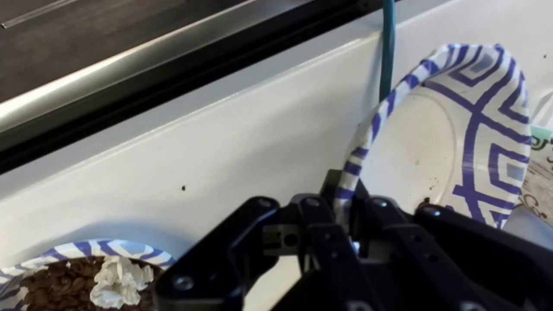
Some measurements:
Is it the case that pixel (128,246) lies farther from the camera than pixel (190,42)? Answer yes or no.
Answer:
No
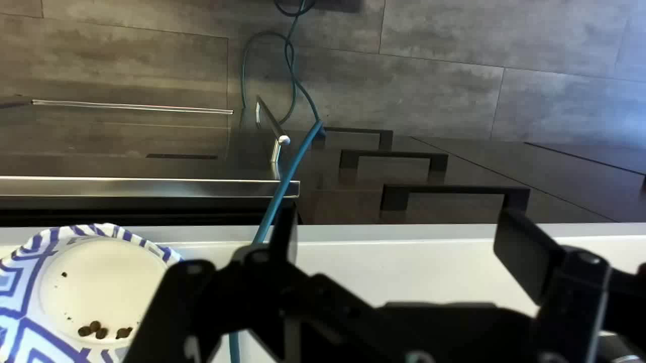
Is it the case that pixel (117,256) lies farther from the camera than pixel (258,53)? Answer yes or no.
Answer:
No
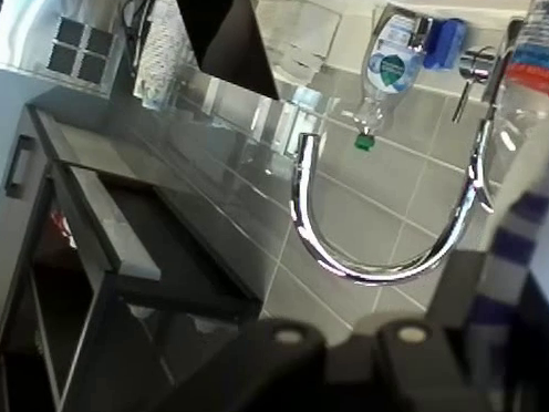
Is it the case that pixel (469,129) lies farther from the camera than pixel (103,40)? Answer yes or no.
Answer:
No
